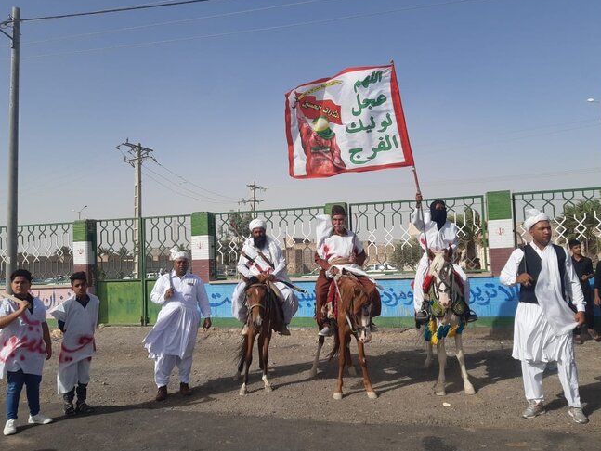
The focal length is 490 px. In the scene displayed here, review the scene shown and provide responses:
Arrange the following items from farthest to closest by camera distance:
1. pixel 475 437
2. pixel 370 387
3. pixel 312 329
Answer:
1. pixel 312 329
2. pixel 370 387
3. pixel 475 437

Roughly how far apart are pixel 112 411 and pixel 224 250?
232 inches

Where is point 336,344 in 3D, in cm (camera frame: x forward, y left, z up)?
(743, -55, -180)

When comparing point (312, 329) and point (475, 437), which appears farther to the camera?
point (312, 329)

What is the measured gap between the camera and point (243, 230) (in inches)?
495

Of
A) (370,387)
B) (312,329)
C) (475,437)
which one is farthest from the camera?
(312,329)

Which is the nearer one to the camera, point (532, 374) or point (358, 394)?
point (532, 374)

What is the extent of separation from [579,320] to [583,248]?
5.00 metres

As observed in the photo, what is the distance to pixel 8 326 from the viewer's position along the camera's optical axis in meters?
5.23

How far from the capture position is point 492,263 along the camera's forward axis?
31.4 feet

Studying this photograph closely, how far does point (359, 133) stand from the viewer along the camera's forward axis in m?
6.70

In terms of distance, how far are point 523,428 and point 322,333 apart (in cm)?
260

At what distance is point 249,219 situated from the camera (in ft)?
38.3

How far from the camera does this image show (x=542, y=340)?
5.04 m

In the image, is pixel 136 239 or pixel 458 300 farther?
pixel 136 239

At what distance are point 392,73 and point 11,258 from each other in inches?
337

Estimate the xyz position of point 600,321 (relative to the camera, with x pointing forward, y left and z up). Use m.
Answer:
(8.85, -5.36, -1.72)

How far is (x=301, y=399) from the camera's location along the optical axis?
6.08 m

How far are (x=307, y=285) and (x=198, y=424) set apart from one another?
5.55 metres

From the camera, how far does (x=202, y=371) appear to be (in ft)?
25.8

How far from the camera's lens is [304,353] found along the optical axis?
8.91m

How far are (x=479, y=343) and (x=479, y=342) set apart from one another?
0.08 m

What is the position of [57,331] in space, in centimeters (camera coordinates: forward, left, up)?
(756, 376, -164)
